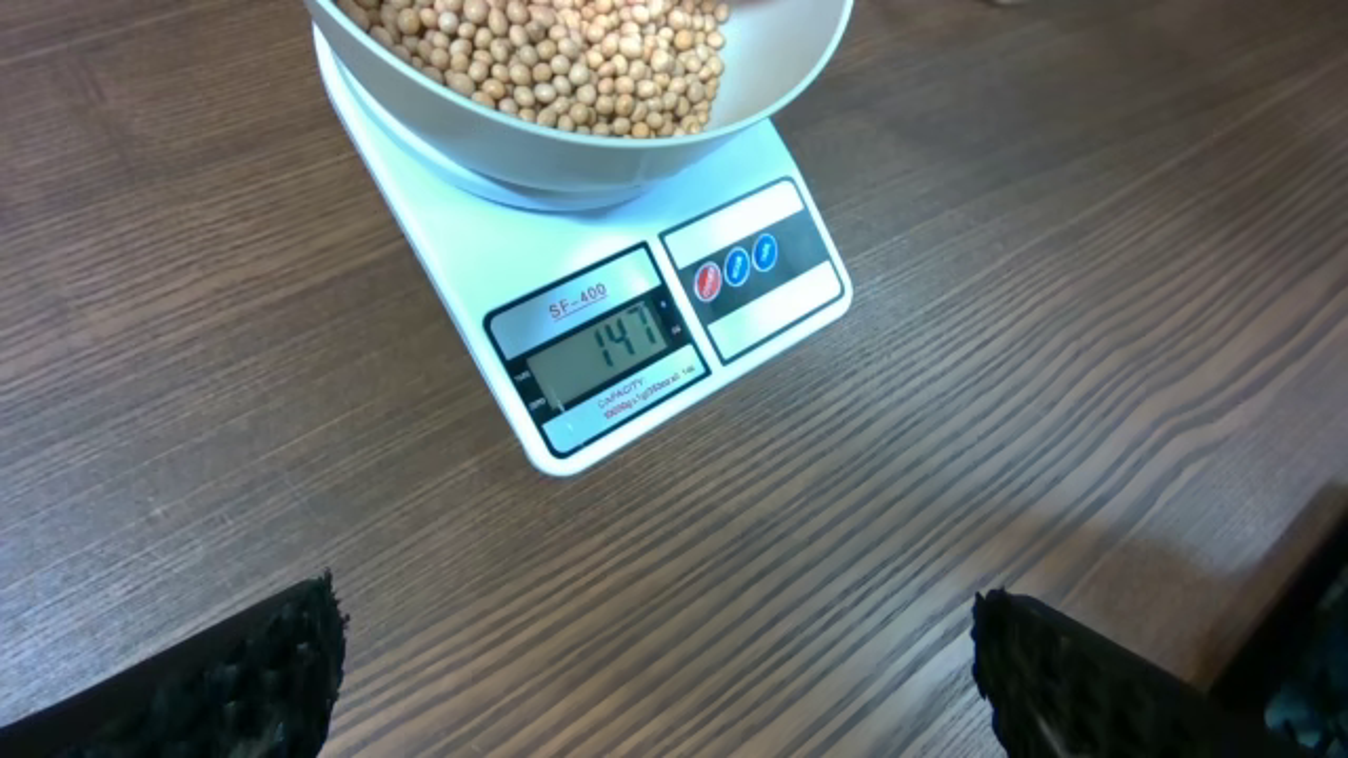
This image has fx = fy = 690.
from the camera's view, the display is, relative to the bowl seen at (x=784, y=32), on the left.
In this shot, the vertical image direction of the white scale seen at (x=624, y=304) with respect to the bowl seen at (x=784, y=32) is down.
The white scale seen at (x=624, y=304) reaches the display seen at (x=573, y=367) after moving, by the camera's directions, 0.7 in to the left, 0.9 in down and 0.4 in back.
